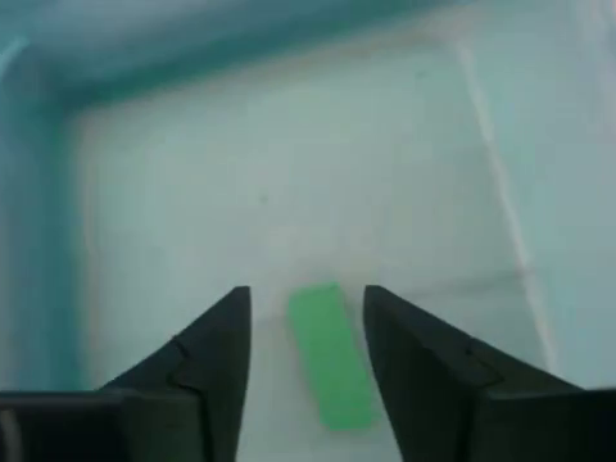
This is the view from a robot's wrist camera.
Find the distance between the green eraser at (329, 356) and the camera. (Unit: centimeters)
About 15.3 cm
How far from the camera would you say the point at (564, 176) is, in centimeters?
About 16.0 cm
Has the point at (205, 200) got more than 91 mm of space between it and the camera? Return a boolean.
True
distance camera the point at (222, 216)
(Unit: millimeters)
About 171 mm
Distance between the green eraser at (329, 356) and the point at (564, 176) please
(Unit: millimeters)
About 108 mm
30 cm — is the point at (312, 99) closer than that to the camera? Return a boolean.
True
